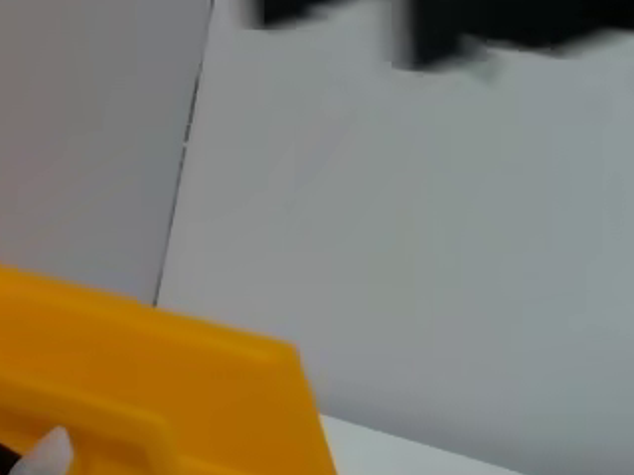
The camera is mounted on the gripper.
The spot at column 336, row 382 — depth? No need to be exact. About 0.88 metres.
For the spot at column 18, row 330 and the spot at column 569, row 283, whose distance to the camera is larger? The spot at column 569, row 283.
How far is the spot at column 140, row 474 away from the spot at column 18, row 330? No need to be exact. About 0.17 metres.
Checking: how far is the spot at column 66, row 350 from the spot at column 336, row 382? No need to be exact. About 0.36 metres.
